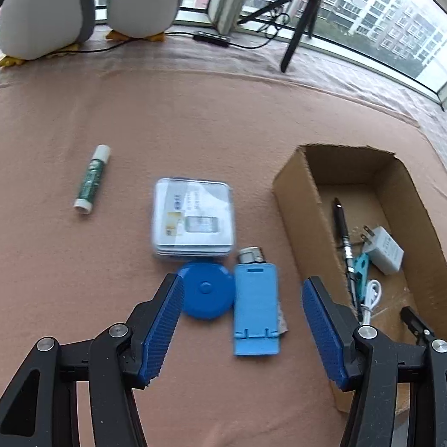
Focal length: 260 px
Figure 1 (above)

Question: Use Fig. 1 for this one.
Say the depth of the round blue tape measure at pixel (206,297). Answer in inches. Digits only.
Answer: 7.8

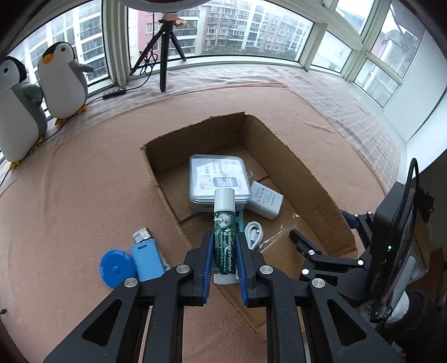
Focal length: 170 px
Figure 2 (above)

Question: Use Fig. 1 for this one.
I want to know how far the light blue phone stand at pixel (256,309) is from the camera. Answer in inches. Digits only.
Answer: 8.1

